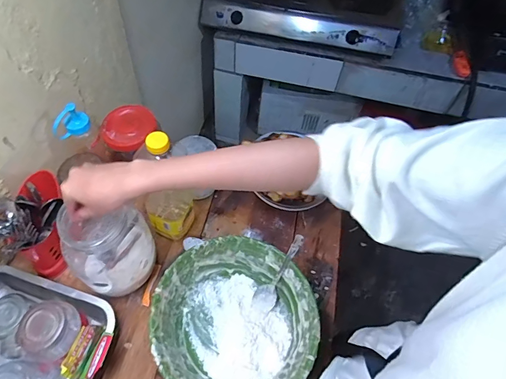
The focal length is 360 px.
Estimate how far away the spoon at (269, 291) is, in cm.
58.6
